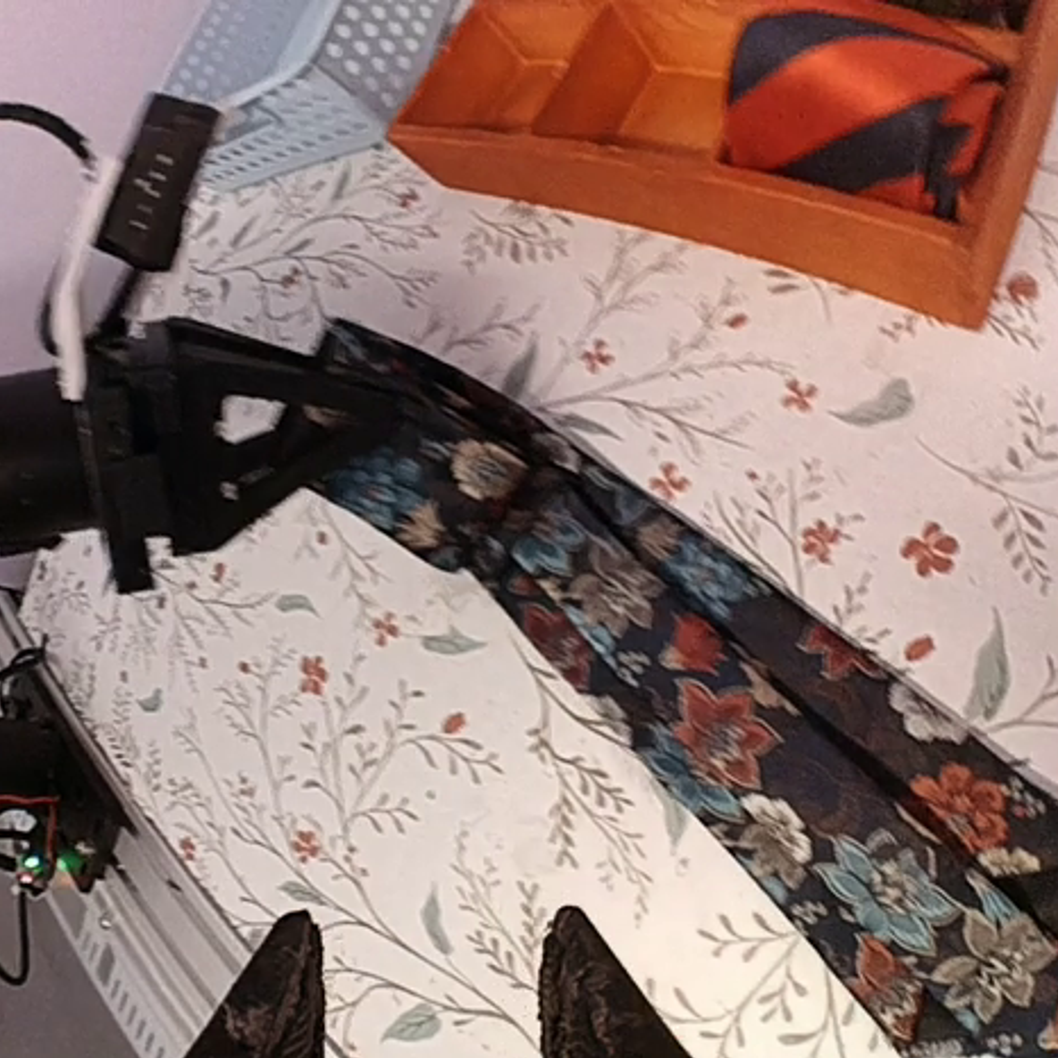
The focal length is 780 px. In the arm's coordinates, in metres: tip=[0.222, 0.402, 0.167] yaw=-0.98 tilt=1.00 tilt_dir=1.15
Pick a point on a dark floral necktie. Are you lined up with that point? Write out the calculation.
Dark floral necktie: pixel (943, 884)
Going straight down, the gripper lands at: (754, 845)
Error right in the picture ~ 0.056 m
Error up in the picture ~ -0.017 m
Picture right, in the arm's axes = (cos(yaw), sin(yaw)) = (cos(-0.98), sin(-0.98)) = (0.557, -0.830)
Picture up, in the arm's axes = (-sin(yaw), cos(yaw)) = (0.830, 0.557)
Move = error right * picture right + error up * picture up = 0.056 * (0.557, -0.830) + (-0.017) * (0.830, 0.557) = (0.017, -0.056) m
New position = tip + move = (0.222, 0.402) + (0.017, -0.056) = (0.239, 0.346) m
Distance to move = sqrt(0.017**2 + (-0.056)**2) = 0.059 m
Lined up (within 0.02 m)? 0.059 >= 0.02, so no
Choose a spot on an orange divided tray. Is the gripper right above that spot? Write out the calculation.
Orange divided tray: pixel (564, 103)
Going straight down, the gripper lands at: (754, 845)
Error right in the picture ~ -0.012 m
Error up in the picture ~ 0.277 m
Picture right, in the arm's axes = (cos(yaw), sin(yaw)) = (cos(-0.98), sin(-0.98)) = (0.557, -0.830)
Picture up, in the arm's axes = (-sin(yaw), cos(yaw)) = (0.830, 0.557)
Move = error right * picture right + error up * picture up = -0.012 * (0.557, -0.830) + 0.277 * (0.830, 0.557) = (0.223, 0.164) m
New position = tip + move = (0.222, 0.402) + (0.223, 0.164) = (0.445, 0.566) m
Distance to move = sqrt(0.223**2 + 0.164**2) = 0.277 m
Lined up (within 0.02 m)? 0.277 >= 0.02, so no
